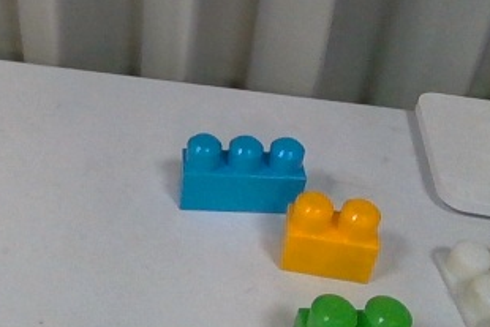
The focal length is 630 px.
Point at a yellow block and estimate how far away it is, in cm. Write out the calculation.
Position in the image: (331, 236)
Endpoints: (284, 229), (380, 243)
Size in the image = sqrt((380 - 284)^2 + (243 - 229)^2) = 97 px
Real size ≈ 6.6 cm
Depth = focal length * real size / size in the image = 630 * 6.6 / 97 = 42.9 cm
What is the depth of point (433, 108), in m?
0.635
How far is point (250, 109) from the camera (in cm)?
64.3
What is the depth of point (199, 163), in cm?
48.5
